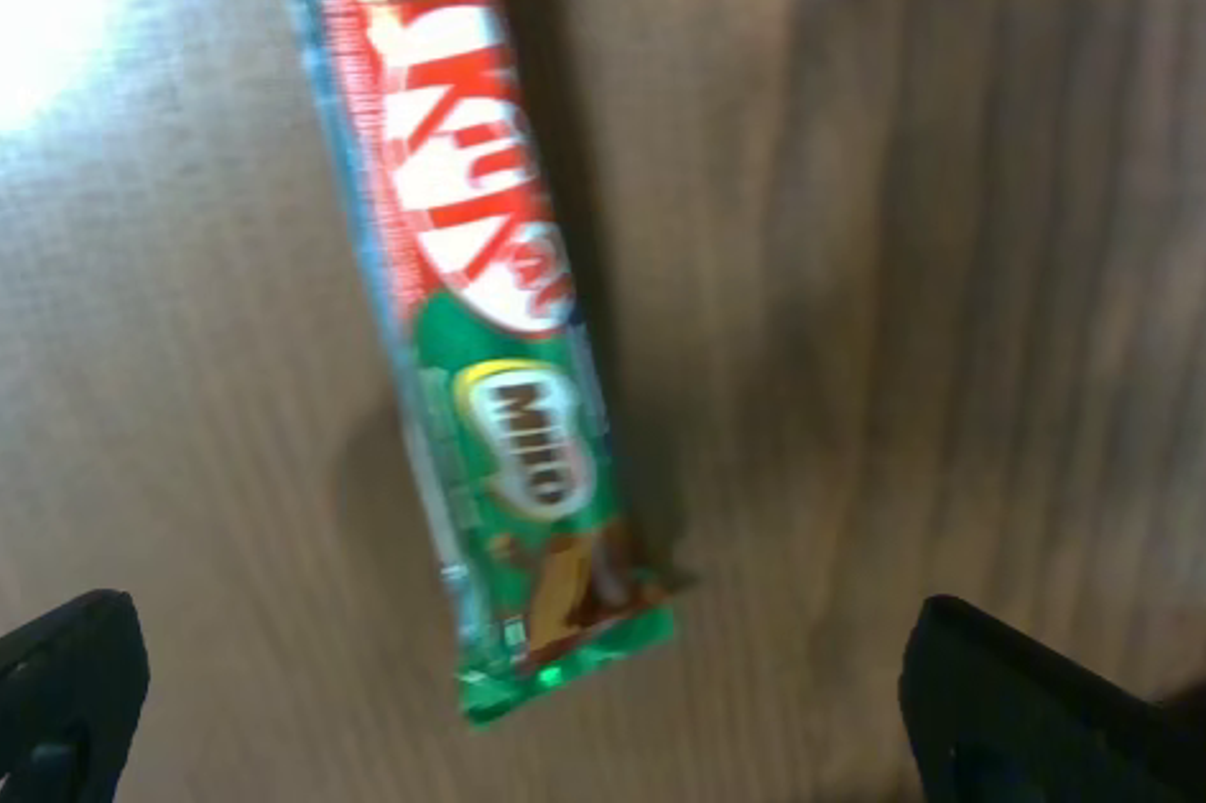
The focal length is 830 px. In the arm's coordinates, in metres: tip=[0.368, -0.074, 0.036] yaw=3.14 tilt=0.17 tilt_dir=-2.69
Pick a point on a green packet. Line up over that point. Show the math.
Green packet: at (552, 590)
Spot straight below the gripper: (485, 521)
Offset right in the picture ≈ 0.010 m
Offset up in the picture ≈ -0.012 m
Picture right, in the arm's axes = (cos(yaw), sin(yaw)) = (cos(3.14), sin(3.14)) = (-1.000, 0.002)
Picture up, in the arm's axes = (-sin(yaw), cos(yaw)) = (-0.002, -1.000)
Move = offset right * picture right + offset up * picture up = 0.010 * (-1.000, 0.002) + (-0.012) * (-0.002, -1.000) = (-0.010, 0.012) m
Goal = tip + move = (0.368, -0.074) + (-0.010, 0.012) = (0.358, -0.062) m
Length of the move = sqrt((-0.010)^2 + 0.012^2) = 0.016 m
Lined up to begin with (within 0.02 m)? 0.016 < 0.02, so yes
